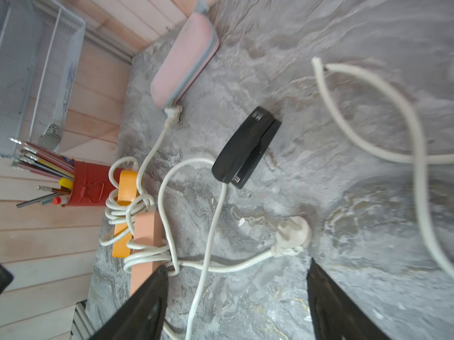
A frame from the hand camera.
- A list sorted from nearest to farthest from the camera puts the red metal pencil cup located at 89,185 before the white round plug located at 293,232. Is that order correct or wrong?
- wrong
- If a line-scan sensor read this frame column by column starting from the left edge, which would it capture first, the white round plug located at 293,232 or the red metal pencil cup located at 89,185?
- the red metal pencil cup
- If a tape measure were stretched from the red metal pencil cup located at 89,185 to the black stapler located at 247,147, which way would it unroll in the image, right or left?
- right
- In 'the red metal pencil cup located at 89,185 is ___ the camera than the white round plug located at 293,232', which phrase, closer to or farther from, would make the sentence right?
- farther from
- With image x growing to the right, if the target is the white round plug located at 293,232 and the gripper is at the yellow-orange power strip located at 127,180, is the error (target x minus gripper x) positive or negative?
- positive
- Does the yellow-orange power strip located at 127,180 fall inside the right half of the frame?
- no
